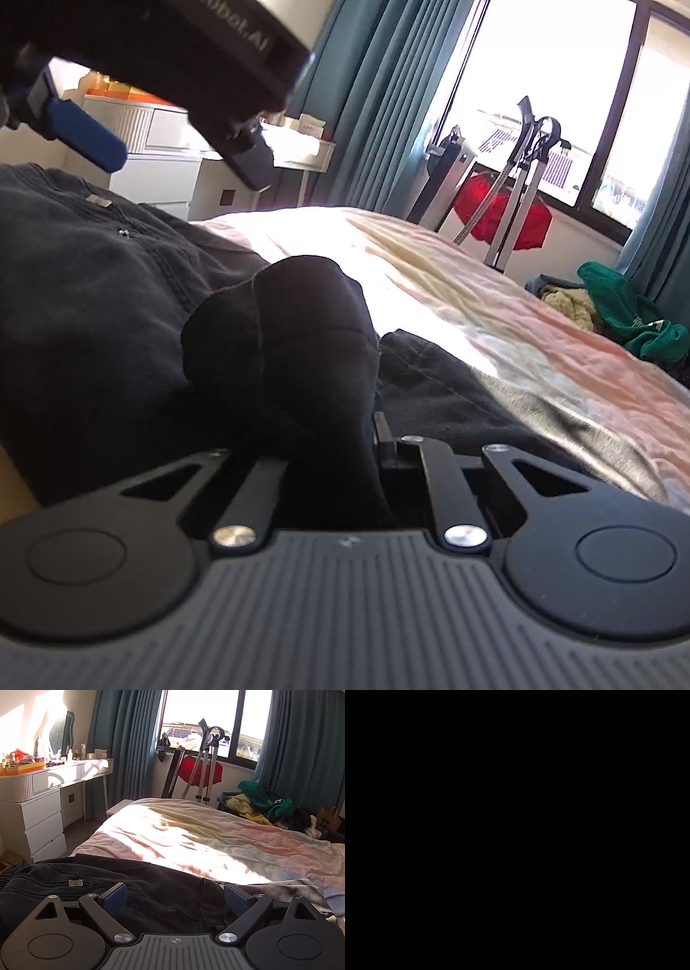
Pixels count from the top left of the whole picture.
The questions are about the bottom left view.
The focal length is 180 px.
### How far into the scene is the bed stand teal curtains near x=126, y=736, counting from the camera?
1.73 m

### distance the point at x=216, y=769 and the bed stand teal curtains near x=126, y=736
1.05 m

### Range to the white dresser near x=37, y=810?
0.90 m

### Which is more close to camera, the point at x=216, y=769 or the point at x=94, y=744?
the point at x=216, y=769

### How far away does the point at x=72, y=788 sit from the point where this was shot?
1.75 m

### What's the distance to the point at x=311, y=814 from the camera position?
1.56 m

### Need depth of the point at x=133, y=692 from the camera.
1.51 m

